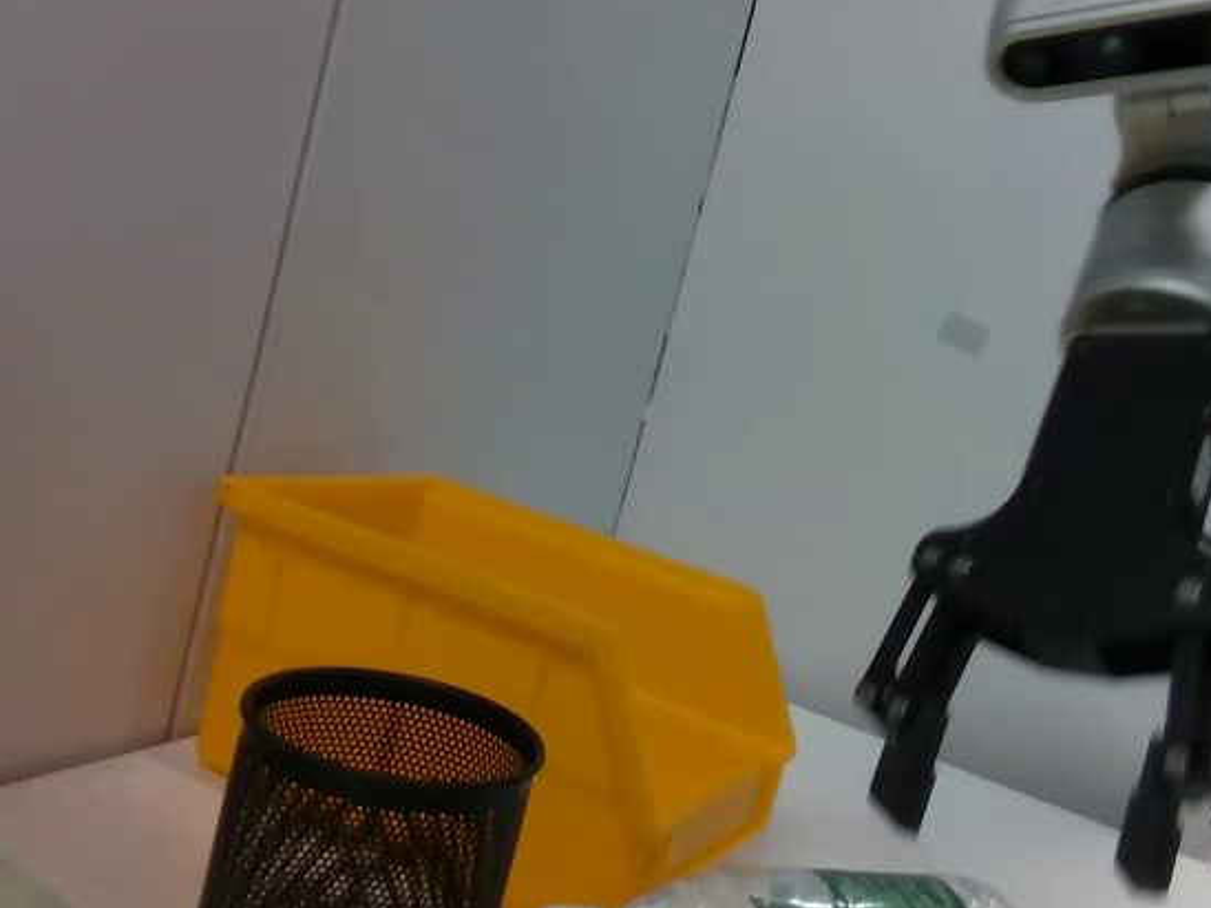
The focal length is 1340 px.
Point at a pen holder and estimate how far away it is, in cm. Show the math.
Location: (367, 809)
Opposite edges: (225, 804), (510, 863)
Size in pixels = sqrt((510 - 225)^2 + (863 - 804)^2) = 291 px
True size ≈ 7.4 cm
Distance = focal length * true size / size in pixels = 1340 * 7.4 / 291 = 34.1 cm
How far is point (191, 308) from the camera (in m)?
0.514
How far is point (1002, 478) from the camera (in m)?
0.855
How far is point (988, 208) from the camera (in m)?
0.860
